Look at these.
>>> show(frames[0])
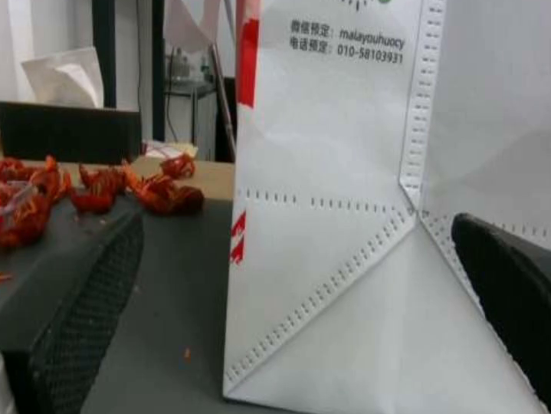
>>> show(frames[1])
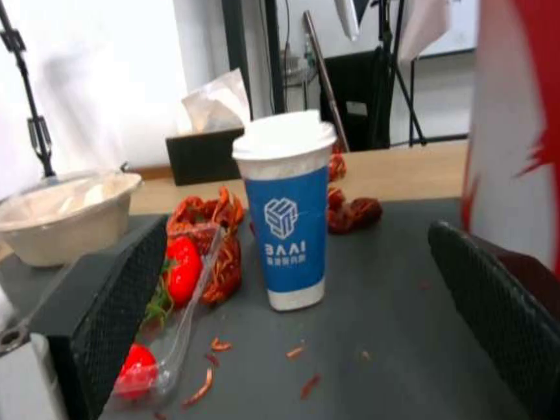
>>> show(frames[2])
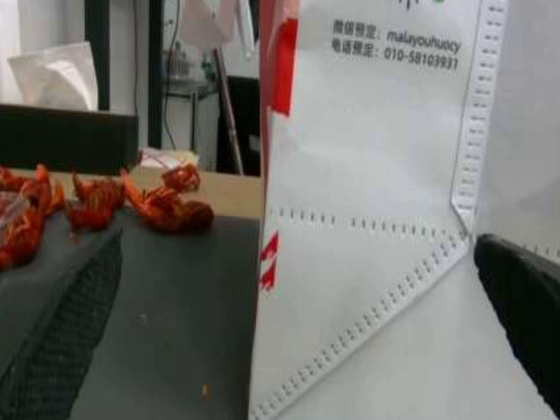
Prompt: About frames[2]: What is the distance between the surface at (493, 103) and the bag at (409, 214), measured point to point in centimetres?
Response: 5.0 centimeters

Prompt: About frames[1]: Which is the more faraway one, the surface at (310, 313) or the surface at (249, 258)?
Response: the surface at (249, 258)

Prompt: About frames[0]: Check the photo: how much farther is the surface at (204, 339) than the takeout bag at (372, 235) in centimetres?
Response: 7.7 centimeters

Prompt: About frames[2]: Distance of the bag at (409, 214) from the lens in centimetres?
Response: 19.3 centimeters

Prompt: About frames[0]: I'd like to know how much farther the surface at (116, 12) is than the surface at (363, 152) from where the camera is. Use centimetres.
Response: 74.5 centimeters

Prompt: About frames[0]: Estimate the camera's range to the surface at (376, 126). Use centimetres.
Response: 18.3 centimeters

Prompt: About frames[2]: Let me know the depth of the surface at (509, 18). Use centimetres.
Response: 18.2 centimeters

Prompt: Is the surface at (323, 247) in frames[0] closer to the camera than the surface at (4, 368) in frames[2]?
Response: no

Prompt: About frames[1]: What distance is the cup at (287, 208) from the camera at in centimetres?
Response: 25.8 centimeters

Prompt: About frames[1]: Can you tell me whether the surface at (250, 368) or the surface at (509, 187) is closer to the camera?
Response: the surface at (509, 187)

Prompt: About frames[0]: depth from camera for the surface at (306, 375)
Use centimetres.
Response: 20.4 centimeters

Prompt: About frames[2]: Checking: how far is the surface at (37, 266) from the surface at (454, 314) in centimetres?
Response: 35.5 centimeters

